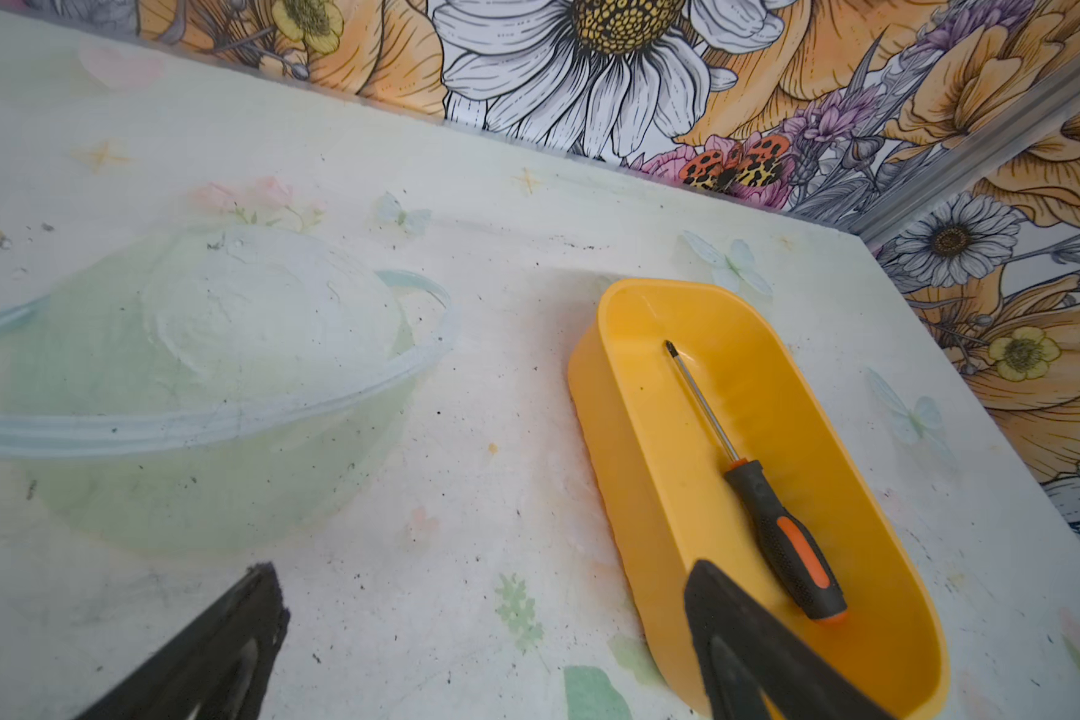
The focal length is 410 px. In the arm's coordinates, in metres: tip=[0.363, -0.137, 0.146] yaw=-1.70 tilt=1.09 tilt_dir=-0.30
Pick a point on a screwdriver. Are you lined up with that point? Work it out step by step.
Screwdriver: at (771, 514)
Where the gripper would land if it went straight down: (395, 627)
Gap right in the picture ≈ 0.253 m
Gap up in the picture ≈ 0.063 m
Picture right, in the arm's axes = (cos(yaw), sin(yaw)) = (cos(-1.70), sin(-1.70)) = (-0.129, -0.992)
Picture up, in the arm's axes = (-sin(yaw), cos(yaw)) = (0.992, -0.129)
Move = gap right · picture right + gap up · picture up = 0.253 · (-0.129, -0.992) + 0.063 · (0.992, -0.129) = (0.030, -0.259) m
New position = tip + move = (0.363, -0.137) + (0.030, -0.259) = (0.393, -0.396) m
Length of the move = √(0.030² + (-0.259)²) = 0.261 m
Lined up (within 0.02 m)? 0.261 ≥ 0.02, so no
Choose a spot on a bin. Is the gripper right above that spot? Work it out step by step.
Bin: at (631, 445)
Where the gripper would land if it went straight down: (395, 627)
Gap right in the picture ≈ 0.116 m
Gap up in the picture ≈ 0.081 m
Picture right, in the arm's axes = (cos(yaw), sin(yaw)) = (cos(-1.70), sin(-1.70)) = (-0.129, -0.992)
Picture up, in the arm's axes = (-sin(yaw), cos(yaw)) = (0.992, -0.129)
Move = gap right · picture right + gap up · picture up = 0.116 · (-0.129, -0.992) + 0.081 · (0.992, -0.129) = (0.065, -0.126) m
New position = tip + move = (0.363, -0.137) + (0.065, -0.126) = (0.428, -0.263) m
Length of the move = √(0.065² + (-0.126)²) = 0.142 m
Lined up (within 0.02 m)? 0.142 ≥ 0.02, so no
